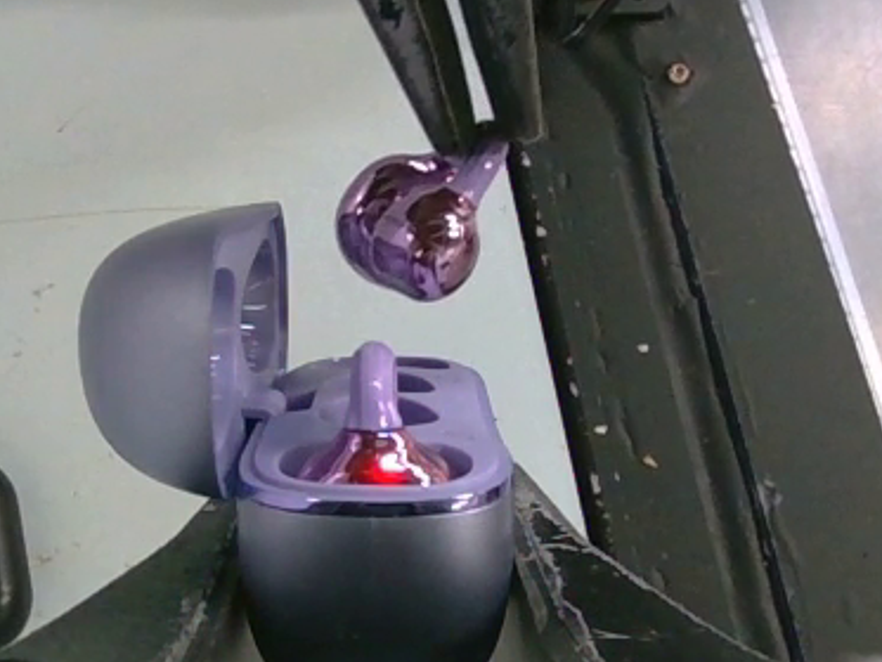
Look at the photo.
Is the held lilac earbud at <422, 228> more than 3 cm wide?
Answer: no
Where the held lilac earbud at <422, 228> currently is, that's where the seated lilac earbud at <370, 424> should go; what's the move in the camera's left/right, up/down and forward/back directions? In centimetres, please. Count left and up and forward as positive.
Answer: -0.5, +2.2, +2.6
